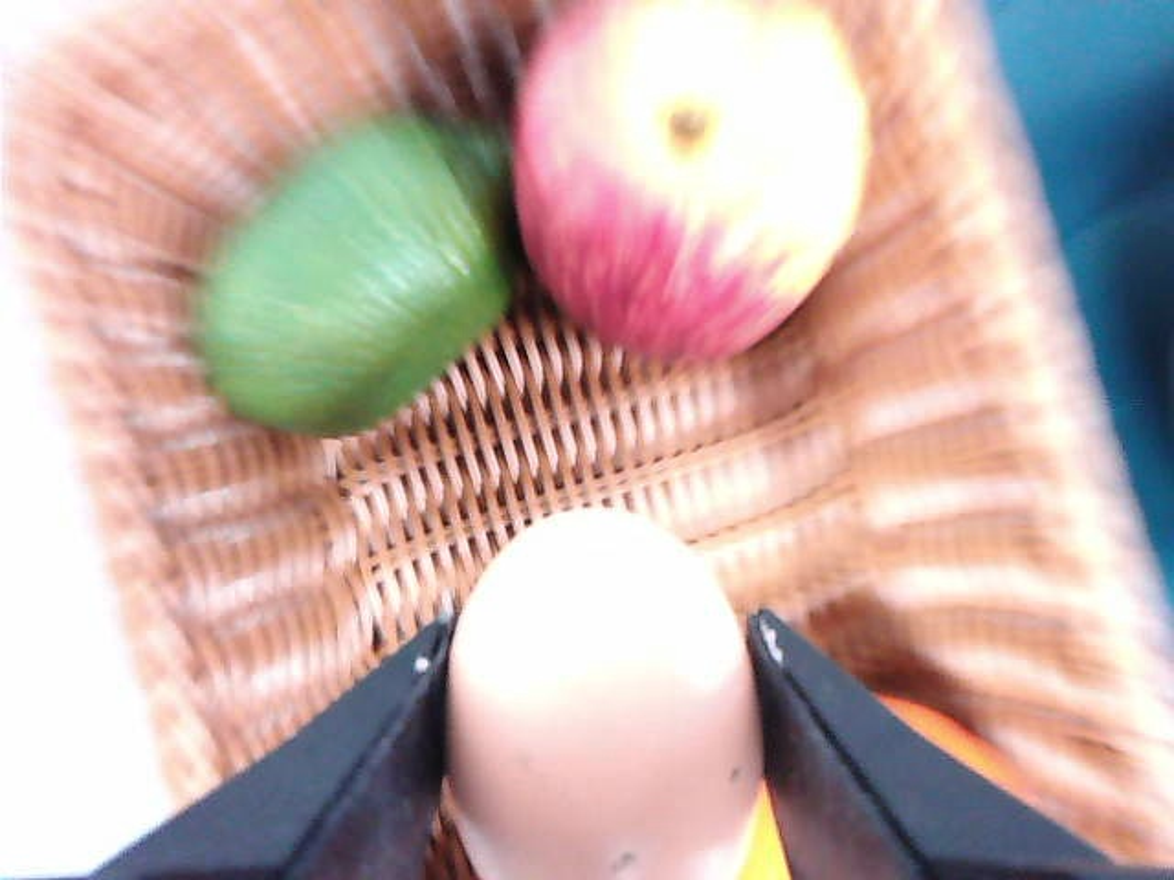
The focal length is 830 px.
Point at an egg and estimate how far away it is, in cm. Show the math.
Pixel: (606, 734)
Endpoints: (448, 694), (754, 694)
Size in pixels = 754 - 448 = 306 px
Physical size ≈ 3.9 cm
Distance = focal length × physical size / size in pixels = 830 × 3.9 / 306 = 10.6 cm
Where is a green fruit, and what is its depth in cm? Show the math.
Pixel: (360, 283)
Endpoints: (285, 184), (448, 362)
Size in pixels = √((448 - 285)² + (362 - 184)²) = 241 px
Physical size ≈ 5.0 cm
Distance = focal length × physical size / size in pixels = 830 × 5.0 / 241 = 17.2 cm
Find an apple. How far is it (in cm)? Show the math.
Pixel: (690, 132)
Endpoints: (516, 179), (863, 179)
Size in pixels = 863 - 516 = 347 px
Physical size ≈ 6.8 cm
Distance = focal length × physical size / size in pixels = 830 × 6.8 / 347 = 16.3 cm
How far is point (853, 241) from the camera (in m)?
0.194
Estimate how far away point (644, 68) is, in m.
0.153
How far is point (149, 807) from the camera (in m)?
0.228
